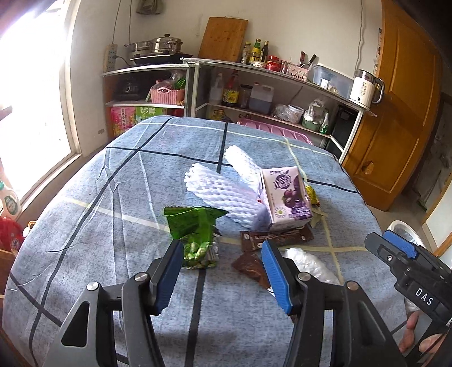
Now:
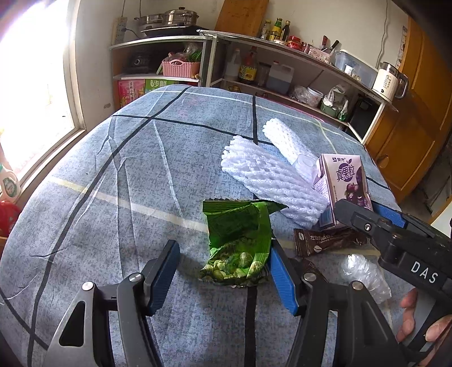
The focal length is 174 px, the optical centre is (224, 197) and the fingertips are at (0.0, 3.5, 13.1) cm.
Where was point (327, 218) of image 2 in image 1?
[266, 220]
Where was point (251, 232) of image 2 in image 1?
[198, 229]
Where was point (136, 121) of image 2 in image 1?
[126, 153]
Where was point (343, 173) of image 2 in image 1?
[280, 182]
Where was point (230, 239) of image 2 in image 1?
[185, 234]
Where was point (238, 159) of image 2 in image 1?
[195, 181]
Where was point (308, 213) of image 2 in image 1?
[243, 217]
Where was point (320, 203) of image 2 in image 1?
[254, 209]
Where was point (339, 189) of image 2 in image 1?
[276, 195]
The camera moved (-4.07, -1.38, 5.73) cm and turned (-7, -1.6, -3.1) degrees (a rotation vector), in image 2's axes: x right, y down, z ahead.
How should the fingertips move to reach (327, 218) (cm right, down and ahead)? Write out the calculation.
In image 1: (266, 220)
Lens distortion: too large to triangulate
Depth ≈ 13.7 cm
Right of the camera ≈ 9.3 cm
Down from the camera ≈ 1.9 cm
From the fingertips = (right, down, depth) − fingertips = (9.3, 1.9, 13.7) − (0.0, 3.5, 13.1) = (9.3, -1.6, 0.6) cm
Between the fingers? no
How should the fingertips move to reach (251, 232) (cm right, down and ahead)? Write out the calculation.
In image 1: (198, 229)
Lens distortion: small
Without the rotation = (198, 229) rotated by (7, 1.6, 3.1) degrees = (202, 206)
Disparity in x = 202 − 251 = -49 px
Pixels from centre = 202 − 224 = -22 px
Depth = (focal length × move right − pixels from centre × move ahead) / disparity = (174 × (-4.07) − (-22) × 5.73) / (-49) = (-708.18 − (-126.06)) / (-49) = -582.12 / (-49) = 11.9 cm
Right of the camera = (x − centre x) × depth / focal length = (251 − 224) × 11.9 / 174 = 1.8 cm
Down from the camera = (y − centre y) × depth / focal length = (232 − 197) × 11.9 / 174 = 2.4 cm
From the fingertips = (right, down, depth) − fingertips = (1.8, 2.4, 11.9) − (0.0, 3.5, 13.1) = (1.8, -1.1, -1.2) cm
Between the fingers? maybe
